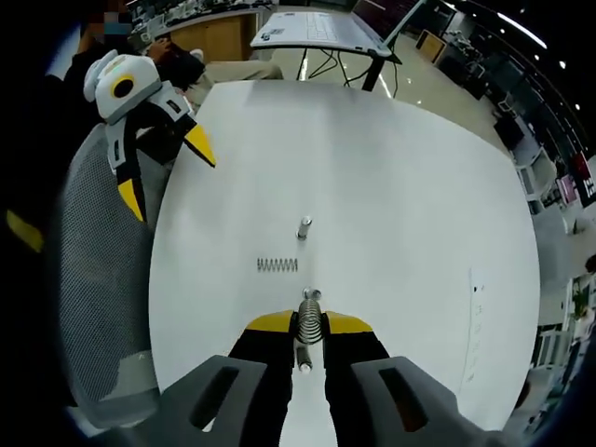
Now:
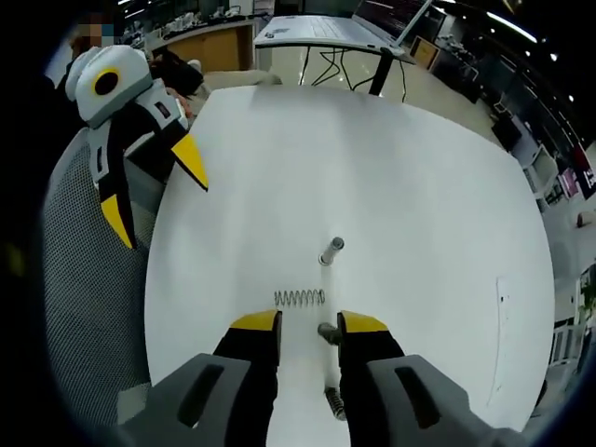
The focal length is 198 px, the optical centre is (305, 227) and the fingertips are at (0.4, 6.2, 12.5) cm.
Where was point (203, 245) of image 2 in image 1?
[204, 219]
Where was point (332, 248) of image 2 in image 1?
[303, 224]
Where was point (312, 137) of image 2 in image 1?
[301, 131]
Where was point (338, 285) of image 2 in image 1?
[313, 260]
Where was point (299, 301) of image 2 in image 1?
[277, 267]
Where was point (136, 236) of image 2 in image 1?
[147, 212]
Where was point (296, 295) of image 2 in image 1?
[275, 263]
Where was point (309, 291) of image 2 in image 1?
[286, 260]
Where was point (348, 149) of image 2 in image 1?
[333, 142]
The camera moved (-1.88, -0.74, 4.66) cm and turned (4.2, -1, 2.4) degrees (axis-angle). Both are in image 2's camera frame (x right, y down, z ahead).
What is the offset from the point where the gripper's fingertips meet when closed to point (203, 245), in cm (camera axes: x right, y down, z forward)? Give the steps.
In image 1: (204, 219)
Lens distortion: small
With the camera's turn undone = (204, 219) rotated by (-4.2, 1, -2.4) degrees = (208, 238)
Parallax in y = 238 - 245 = -7 px, too small to triangulate
Estimated depth: about 21.6 cm
Right of the camera: about -12.4 cm
Down from the camera: about 2.2 cm
Offset = (right, down, depth) - fingertips = (-12.4, 2.2, 21.6) - (0.4, 6.2, 12.5) = (-12.8, -4.0, 9.1) cm
If I closed now, would that point be between the fingertips? no
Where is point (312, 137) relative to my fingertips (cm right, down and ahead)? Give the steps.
In image 1: (301, 131)
Lens distortion: too large to triangulate
Estimated depth: about 29.6 cm
Right of the camera: about 1.1 cm
Down from the camera: about -14.6 cm
Offset = (right, down, depth) - fingertips = (1.1, -14.6, 29.6) - (0.4, 6.2, 12.5) = (0.7, -20.8, 17.1) cm
If I closed now, would that point be between the fingertips? no
